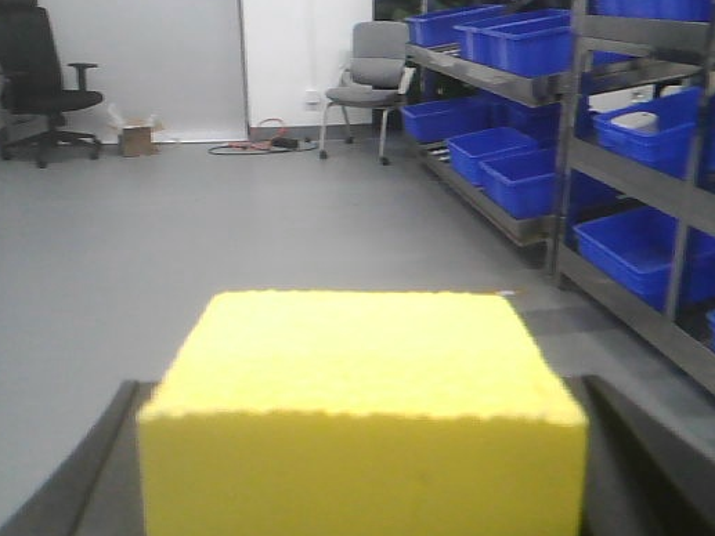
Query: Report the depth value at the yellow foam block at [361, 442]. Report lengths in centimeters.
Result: Approx. 7 centimeters.
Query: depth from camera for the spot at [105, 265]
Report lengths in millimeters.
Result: Approx. 2794 millimeters.
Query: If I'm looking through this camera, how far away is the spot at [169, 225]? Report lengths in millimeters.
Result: Approx. 3253 millimeters.
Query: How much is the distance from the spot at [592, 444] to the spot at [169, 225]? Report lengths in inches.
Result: Approx. 130 inches.
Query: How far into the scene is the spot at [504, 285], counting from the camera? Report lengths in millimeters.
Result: Approx. 2594 millimeters.
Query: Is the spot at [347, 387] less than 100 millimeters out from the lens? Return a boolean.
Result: True
